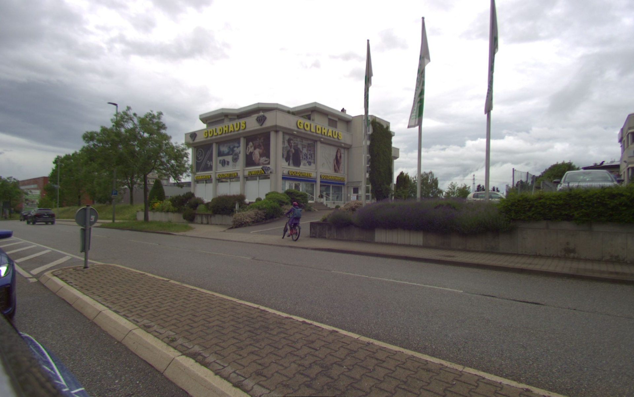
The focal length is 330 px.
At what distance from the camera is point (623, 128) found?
30491mm

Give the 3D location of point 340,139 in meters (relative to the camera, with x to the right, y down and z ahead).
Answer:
(3.51, -6.93, 40.28)

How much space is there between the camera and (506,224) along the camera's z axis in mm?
10061

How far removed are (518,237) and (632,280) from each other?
2.63 m

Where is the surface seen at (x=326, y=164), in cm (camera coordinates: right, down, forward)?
(176, -379, 3951)

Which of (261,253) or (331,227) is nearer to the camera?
(261,253)

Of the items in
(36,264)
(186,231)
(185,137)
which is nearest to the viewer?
(36,264)

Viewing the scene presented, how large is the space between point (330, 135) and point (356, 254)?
2893 cm

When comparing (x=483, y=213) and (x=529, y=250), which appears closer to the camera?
(x=529, y=250)

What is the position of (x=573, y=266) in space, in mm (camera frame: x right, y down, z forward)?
(6546, 1676, 8242)

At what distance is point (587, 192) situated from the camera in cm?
913

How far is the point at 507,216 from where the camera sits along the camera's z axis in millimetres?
10142

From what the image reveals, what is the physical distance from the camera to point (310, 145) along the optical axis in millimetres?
37194

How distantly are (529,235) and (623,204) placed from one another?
7.35ft

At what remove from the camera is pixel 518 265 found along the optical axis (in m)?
8.39

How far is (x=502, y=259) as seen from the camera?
9.29 meters

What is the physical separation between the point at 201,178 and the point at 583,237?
38.8 meters

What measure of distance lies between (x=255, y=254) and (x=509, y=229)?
8016 mm

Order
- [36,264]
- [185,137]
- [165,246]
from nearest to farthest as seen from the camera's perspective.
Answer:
[36,264], [165,246], [185,137]

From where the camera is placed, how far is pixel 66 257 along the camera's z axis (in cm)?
990

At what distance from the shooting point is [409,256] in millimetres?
9966

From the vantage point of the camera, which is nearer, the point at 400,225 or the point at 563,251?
the point at 563,251

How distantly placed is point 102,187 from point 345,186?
110 ft
